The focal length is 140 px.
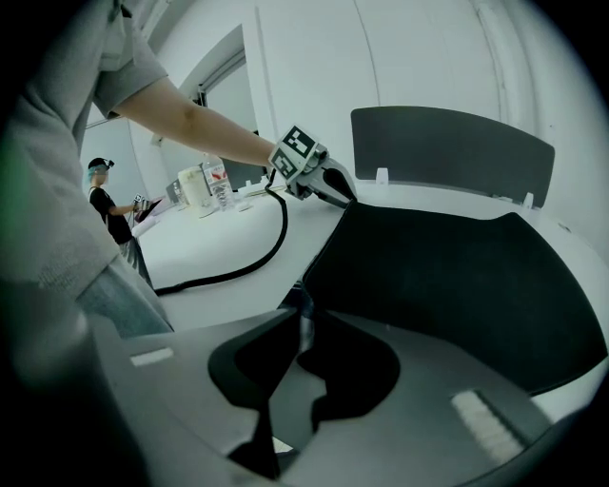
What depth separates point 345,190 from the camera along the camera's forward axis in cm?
29.2

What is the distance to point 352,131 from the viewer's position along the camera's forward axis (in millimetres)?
396

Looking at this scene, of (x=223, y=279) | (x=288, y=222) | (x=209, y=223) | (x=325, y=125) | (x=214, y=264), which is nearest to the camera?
(x=223, y=279)

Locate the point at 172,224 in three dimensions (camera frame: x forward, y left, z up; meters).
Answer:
(0.521, 0.619, 0.071)

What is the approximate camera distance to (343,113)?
455 millimetres

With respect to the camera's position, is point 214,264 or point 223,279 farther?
point 214,264

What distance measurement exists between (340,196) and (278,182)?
17.81 inches

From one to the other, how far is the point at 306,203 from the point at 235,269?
26.3 centimetres

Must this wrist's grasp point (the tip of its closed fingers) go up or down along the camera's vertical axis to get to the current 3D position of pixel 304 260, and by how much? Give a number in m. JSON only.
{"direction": "up", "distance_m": 0.024}

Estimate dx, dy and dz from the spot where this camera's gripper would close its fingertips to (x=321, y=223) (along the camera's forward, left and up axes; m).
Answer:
(0.171, -0.036, 0.085)

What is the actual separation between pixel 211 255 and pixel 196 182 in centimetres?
38.3

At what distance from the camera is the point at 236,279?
184 mm

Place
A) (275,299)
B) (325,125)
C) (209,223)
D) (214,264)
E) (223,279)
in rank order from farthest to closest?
1. (325,125)
2. (209,223)
3. (214,264)
4. (223,279)
5. (275,299)

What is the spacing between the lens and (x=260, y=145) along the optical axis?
272mm

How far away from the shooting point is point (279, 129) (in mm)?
586

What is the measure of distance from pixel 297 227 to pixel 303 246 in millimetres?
67

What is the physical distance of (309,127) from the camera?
1.761 feet

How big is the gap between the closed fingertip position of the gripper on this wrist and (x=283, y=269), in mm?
86

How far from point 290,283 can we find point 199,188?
1.771 feet

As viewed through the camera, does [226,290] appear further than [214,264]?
No

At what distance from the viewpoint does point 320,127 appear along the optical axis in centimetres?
52.1

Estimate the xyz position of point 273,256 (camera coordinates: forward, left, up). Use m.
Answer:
(0.214, 0.050, -0.026)

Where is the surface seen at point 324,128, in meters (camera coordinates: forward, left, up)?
(0.517, -0.079, 0.467)

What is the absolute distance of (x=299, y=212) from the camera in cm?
34.3

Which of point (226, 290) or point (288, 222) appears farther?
point (288, 222)

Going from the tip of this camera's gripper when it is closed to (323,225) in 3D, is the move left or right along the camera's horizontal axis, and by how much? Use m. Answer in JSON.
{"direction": "right", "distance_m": 0.039}

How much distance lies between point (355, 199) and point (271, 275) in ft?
0.726
